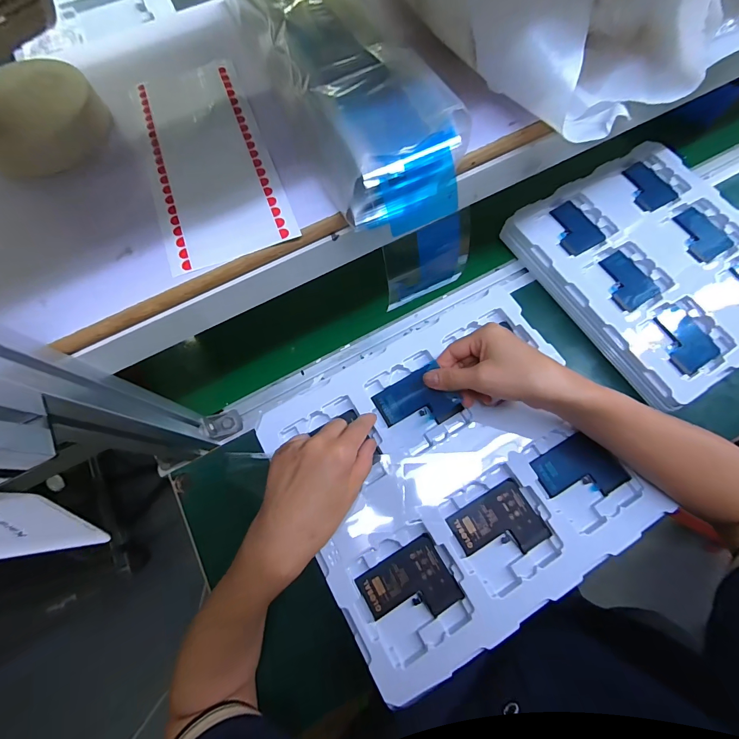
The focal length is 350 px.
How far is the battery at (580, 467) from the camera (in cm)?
35.4
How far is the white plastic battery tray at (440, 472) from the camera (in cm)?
35.1
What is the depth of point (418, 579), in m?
0.316
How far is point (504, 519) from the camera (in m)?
0.332
